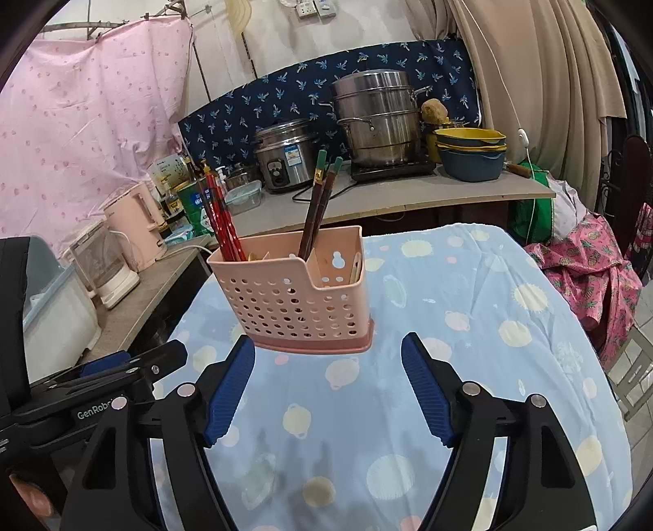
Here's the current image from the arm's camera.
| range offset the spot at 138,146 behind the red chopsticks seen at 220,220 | 18.1 inches. |
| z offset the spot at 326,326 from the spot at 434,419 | 8.7 inches. |
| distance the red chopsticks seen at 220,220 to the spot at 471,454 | 13.5 inches. |
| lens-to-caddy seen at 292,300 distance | 11.0 inches. |
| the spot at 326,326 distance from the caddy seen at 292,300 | 2.0 inches. |
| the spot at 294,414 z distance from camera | 10.0 inches. |
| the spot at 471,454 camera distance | 1.8 inches. |
